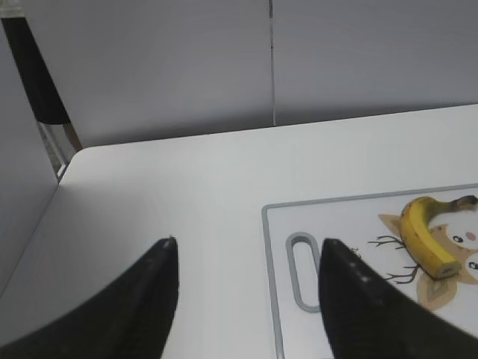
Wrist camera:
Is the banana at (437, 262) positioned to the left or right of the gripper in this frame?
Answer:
From what I can see, right.
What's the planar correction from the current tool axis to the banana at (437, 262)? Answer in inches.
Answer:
The gripper should go 8.5 inches to the right and 6.7 inches down.
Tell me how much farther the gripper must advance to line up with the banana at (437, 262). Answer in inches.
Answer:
The banana at (437, 262) is 9.9 inches ahead.
